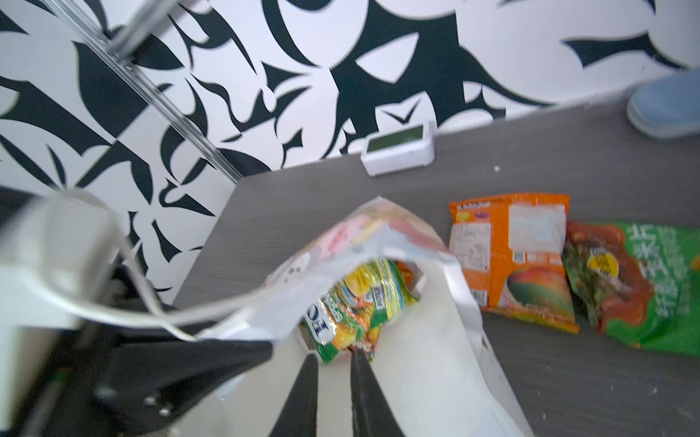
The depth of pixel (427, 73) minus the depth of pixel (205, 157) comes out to -33.5 centimeters.
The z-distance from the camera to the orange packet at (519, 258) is 28.7 centimeters.
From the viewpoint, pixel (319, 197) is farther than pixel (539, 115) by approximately 15.9 centimeters.
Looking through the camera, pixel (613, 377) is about 22.3 centimeters away.
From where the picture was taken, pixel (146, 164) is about 65.0 centimeters away.
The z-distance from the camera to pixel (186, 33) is 51.2 centimeters.
